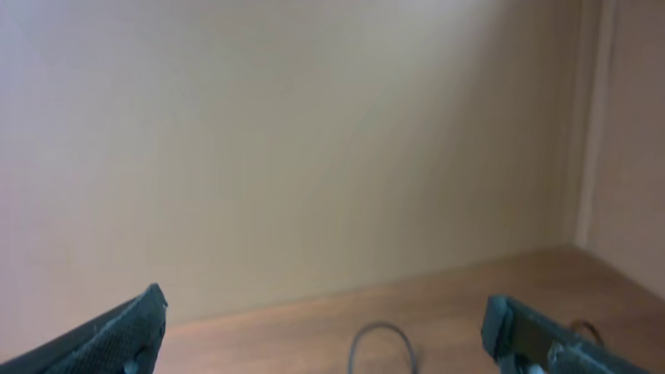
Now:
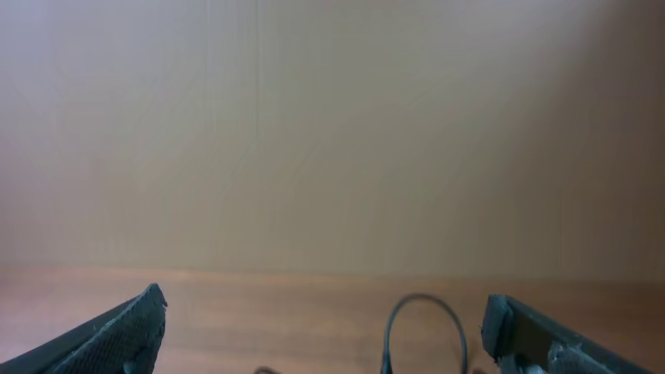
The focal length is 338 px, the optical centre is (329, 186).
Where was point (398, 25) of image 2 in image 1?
[309, 75]
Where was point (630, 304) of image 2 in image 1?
[531, 275]
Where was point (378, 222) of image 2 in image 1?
[325, 249]
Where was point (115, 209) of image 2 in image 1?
[64, 291]
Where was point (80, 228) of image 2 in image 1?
[28, 316]
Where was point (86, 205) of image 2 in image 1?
[29, 294]
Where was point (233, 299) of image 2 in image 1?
[209, 353]
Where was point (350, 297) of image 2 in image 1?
[314, 323]
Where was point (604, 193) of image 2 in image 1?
[505, 189]
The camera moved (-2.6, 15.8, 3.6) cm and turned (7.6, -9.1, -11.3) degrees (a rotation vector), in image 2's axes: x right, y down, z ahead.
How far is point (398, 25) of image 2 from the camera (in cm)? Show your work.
Match in image 1: (309, 75)
Lens distortion: small
Corrected for the turn = (309, 75) rotated by (-7.6, 9.1, 11.3) degrees = (380, 126)
Disparity in y = 126 - 25 = 101 px
Pixels from centre = 126 - 186 = -60 px
Depth = (focal length · move down - pixels from centre · move ahead) / disparity = (338 · 15.8 - (-60) · 3.6) / 101 = (5340.4 - (-216)) / 101 = 5556.4 / 101 = 55.0 cm
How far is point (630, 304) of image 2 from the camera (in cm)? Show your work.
Match in image 1: (531, 275)
Lens distortion: small
Corrected for the turn = (531, 275) rotated by (-7.6, 9.1, 11.3) degrees = (596, 390)
Disparity in y = 390 - 304 = 86 px
Pixels from centre = 390 - 186 = 204 px
Depth = (focal length · move down - pixels from centre · move ahead) / disparity = (338 · 15.8 - 204 · 3.6) / 86 = (5340.4 - 734.4) / 86 = 4606 / 86 = 53.6 cm
